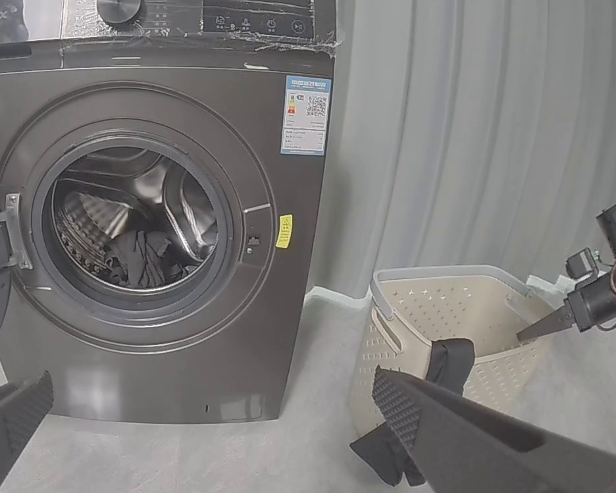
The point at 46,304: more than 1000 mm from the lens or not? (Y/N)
N
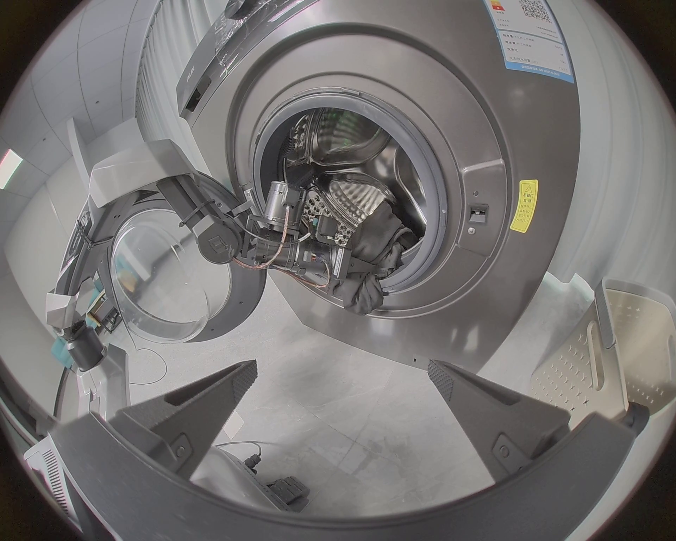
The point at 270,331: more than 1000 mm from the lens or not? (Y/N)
N
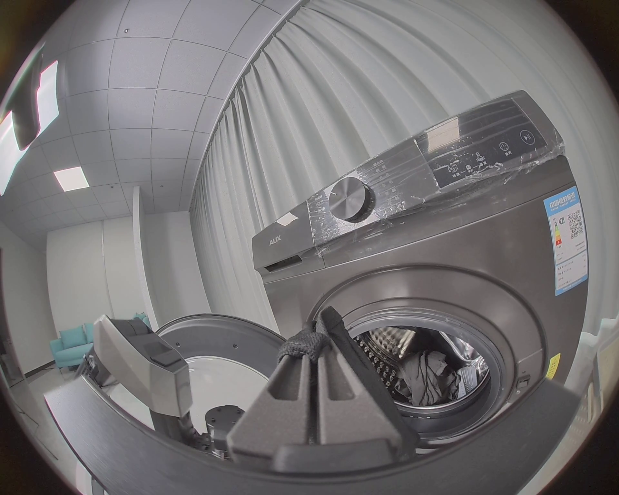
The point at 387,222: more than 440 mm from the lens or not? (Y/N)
N
